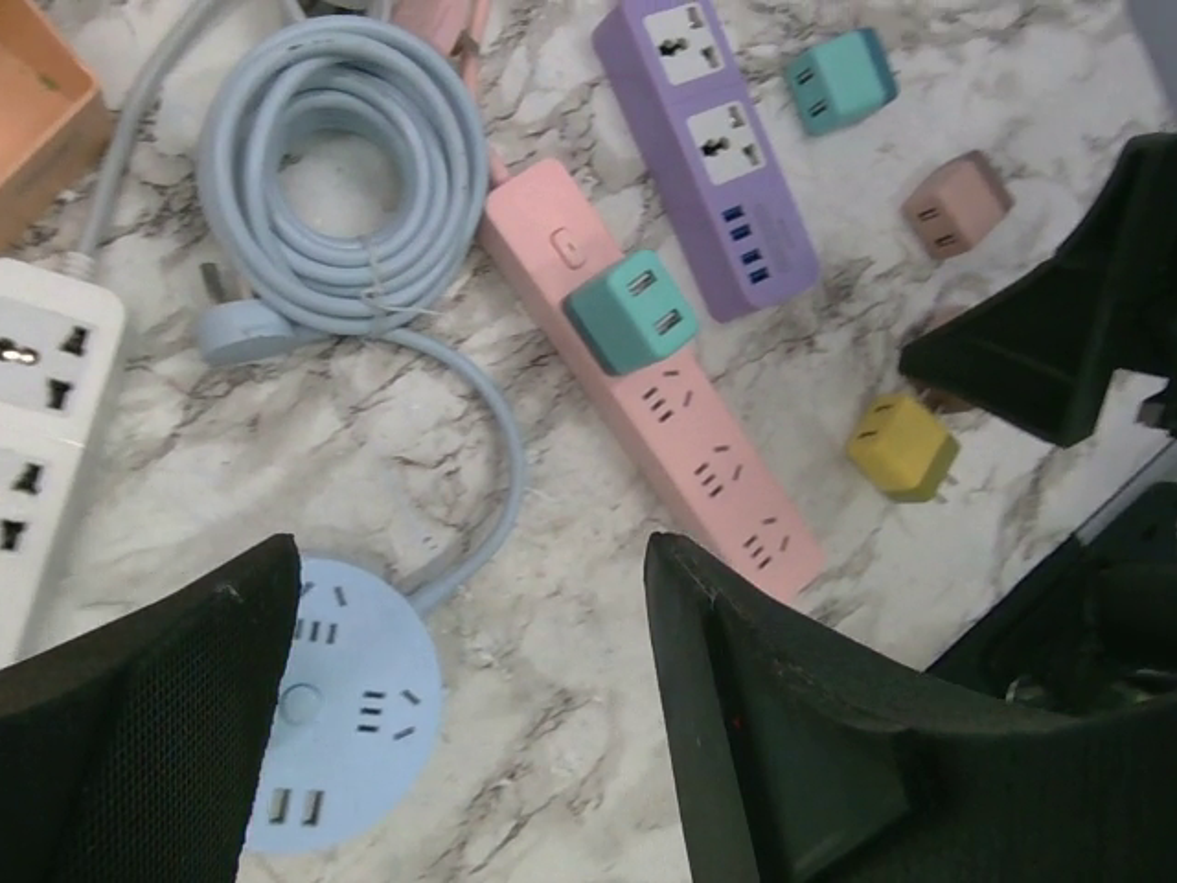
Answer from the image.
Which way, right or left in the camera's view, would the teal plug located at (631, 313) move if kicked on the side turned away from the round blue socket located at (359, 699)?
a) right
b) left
b
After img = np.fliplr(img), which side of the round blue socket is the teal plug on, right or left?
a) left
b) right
a
